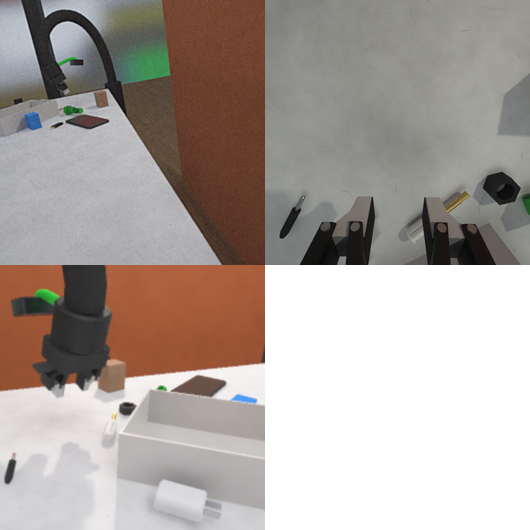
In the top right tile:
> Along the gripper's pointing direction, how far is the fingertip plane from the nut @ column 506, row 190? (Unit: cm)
around 4.5 cm
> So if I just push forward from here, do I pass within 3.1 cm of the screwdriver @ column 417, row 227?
no
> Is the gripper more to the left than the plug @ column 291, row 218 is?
no
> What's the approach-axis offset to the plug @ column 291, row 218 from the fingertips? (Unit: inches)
around 1.2 in
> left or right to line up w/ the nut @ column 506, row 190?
right
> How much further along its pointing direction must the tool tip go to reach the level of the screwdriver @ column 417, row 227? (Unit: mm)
around 26 mm
